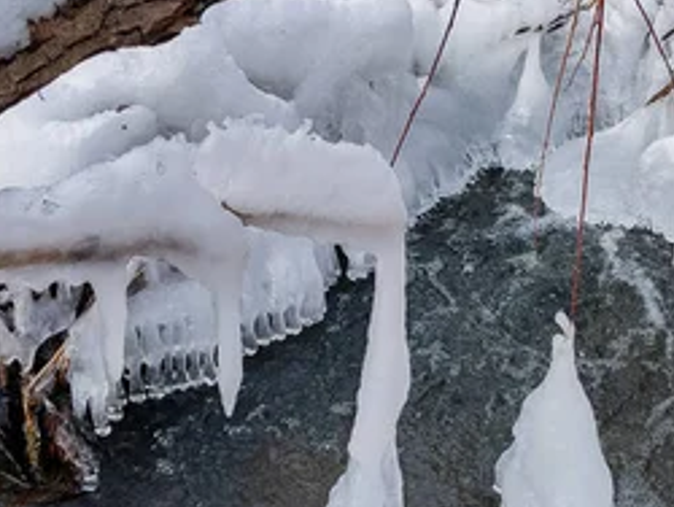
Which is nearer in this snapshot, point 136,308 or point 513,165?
point 136,308

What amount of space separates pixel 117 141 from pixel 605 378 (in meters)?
1.85

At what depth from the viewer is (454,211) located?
484 centimetres

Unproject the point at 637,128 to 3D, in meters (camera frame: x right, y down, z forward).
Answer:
(1.31, -0.55, 4.65)

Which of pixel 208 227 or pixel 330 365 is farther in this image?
pixel 330 365

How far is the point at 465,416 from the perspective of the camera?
149 inches

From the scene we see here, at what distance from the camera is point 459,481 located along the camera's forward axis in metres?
3.54

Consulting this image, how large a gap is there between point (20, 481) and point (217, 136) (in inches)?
85.5

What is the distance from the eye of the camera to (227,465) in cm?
369

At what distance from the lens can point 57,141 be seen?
3.54 metres

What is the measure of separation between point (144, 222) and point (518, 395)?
7.26 ft

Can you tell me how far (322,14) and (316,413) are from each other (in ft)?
5.34

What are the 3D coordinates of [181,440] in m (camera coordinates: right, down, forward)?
(-0.50, 0.62, 3.79)

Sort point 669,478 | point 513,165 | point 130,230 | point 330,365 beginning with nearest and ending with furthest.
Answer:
point 130,230
point 669,478
point 330,365
point 513,165

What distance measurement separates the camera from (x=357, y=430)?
2391 mm

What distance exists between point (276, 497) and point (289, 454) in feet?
0.64

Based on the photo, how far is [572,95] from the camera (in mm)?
5133

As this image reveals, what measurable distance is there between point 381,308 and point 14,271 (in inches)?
27.7

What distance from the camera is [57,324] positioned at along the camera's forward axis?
145 inches

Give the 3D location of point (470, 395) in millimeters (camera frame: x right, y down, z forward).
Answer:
(475, 503, 3880)

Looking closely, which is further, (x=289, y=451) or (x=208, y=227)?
(x=289, y=451)

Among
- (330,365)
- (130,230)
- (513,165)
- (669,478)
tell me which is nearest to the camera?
(130,230)

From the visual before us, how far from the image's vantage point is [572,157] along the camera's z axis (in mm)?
4781
